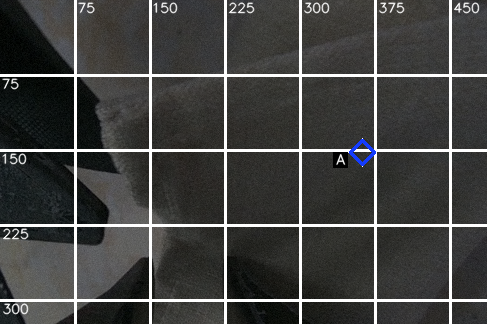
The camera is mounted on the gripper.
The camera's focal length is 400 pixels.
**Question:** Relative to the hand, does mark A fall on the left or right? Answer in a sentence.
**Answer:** For alignment with mark A, the direction of travel is right.

